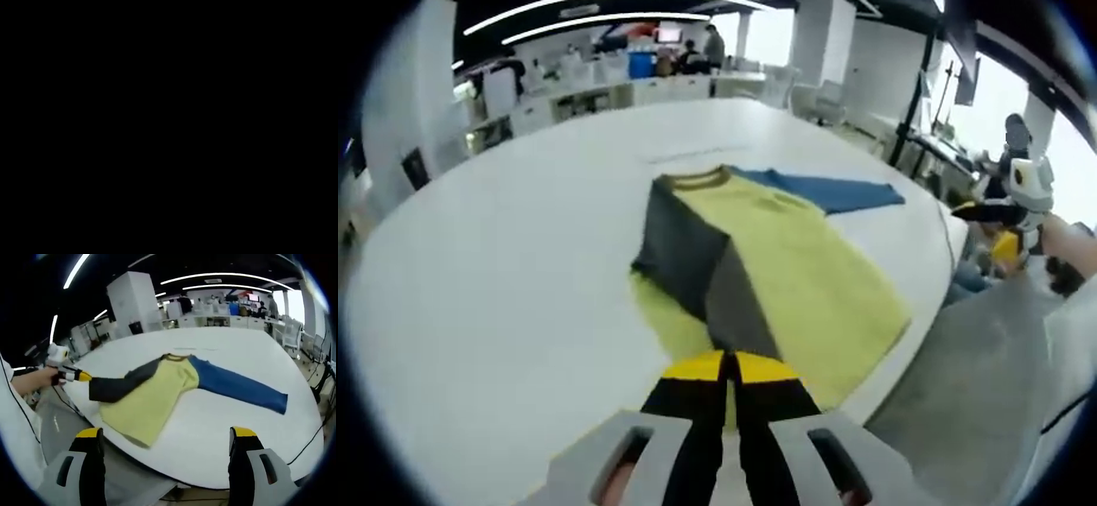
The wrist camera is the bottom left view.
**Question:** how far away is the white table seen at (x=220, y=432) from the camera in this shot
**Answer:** Estimated at 8.0 inches.

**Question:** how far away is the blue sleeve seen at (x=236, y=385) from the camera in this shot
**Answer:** Estimated at 11.6 inches.

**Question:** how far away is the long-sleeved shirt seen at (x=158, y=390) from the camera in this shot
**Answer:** Estimated at 14.4 inches.

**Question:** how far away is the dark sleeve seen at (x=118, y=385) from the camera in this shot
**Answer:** Estimated at 14.6 inches.

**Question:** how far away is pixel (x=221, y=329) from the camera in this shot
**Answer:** Estimated at 33.8 inches.

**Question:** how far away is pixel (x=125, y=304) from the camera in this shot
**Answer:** Estimated at 97.7 inches.

